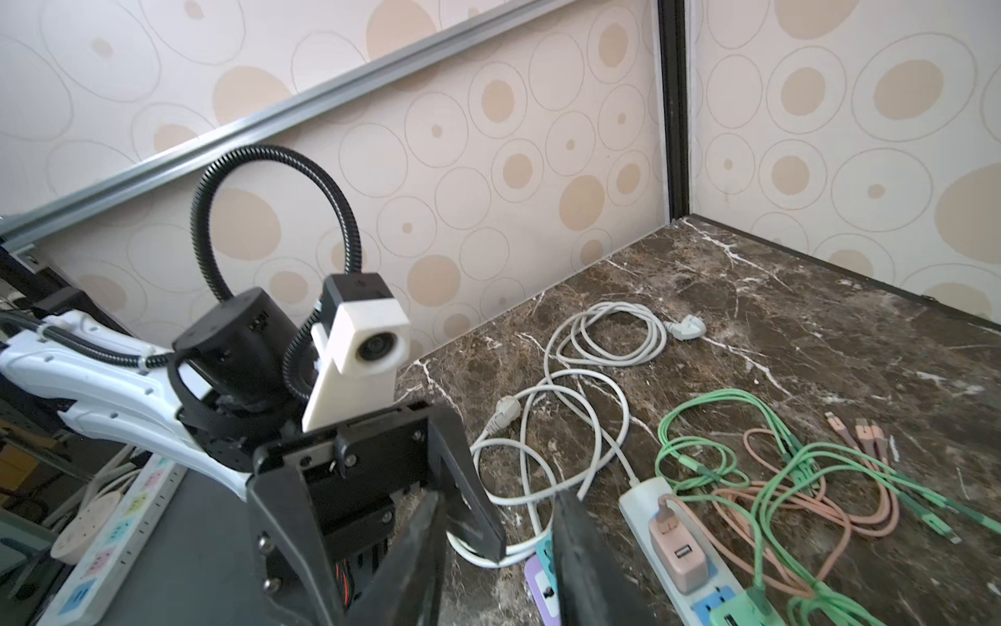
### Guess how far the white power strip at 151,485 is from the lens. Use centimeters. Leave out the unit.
61.2

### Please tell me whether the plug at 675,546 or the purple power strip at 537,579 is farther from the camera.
plug

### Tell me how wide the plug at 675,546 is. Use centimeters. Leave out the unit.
3.0

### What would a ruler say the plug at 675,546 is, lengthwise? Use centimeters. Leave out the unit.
6.3

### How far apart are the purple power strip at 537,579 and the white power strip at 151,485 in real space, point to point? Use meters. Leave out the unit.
0.859

